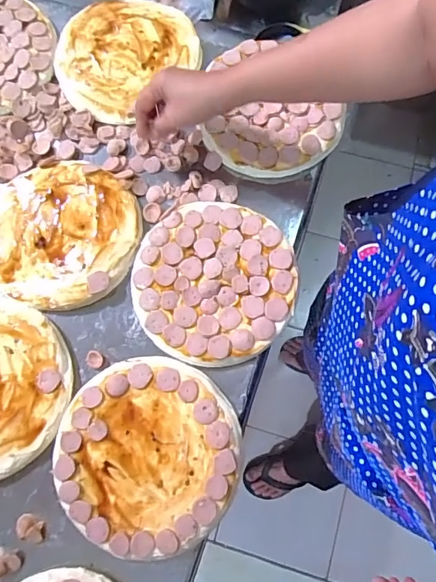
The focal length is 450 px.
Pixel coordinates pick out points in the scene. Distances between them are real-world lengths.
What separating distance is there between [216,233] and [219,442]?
0.244 metres

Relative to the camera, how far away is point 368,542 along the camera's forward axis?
121.5 cm

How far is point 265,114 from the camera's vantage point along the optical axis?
577mm

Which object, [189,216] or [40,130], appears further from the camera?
[40,130]

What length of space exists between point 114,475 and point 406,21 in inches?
21.11

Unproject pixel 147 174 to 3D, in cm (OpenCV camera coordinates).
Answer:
(-9.6, -15.8, 59.9)

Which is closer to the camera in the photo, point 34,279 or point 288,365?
point 34,279

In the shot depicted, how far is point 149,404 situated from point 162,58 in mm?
468

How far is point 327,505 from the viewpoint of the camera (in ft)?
4.063

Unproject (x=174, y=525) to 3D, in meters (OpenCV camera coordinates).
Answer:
(-0.046, 0.248, 0.492)

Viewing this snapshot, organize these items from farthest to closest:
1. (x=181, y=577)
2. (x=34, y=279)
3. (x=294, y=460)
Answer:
1. (x=294, y=460)
2. (x=34, y=279)
3. (x=181, y=577)

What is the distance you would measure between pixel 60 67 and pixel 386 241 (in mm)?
560

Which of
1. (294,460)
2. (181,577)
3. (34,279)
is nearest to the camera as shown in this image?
(181,577)

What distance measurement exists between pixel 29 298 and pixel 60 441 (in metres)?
0.177

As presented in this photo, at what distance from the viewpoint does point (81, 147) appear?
61.5cm

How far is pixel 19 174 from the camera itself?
612mm

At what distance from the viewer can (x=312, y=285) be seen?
138.5 centimetres

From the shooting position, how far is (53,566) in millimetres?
512

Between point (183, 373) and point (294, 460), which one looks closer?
point (183, 373)

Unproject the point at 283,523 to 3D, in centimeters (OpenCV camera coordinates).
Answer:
(17.9, 63.2, 125.4)

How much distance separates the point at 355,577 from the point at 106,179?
1202 mm

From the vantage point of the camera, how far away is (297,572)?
1229 mm

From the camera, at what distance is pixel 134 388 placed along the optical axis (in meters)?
0.527
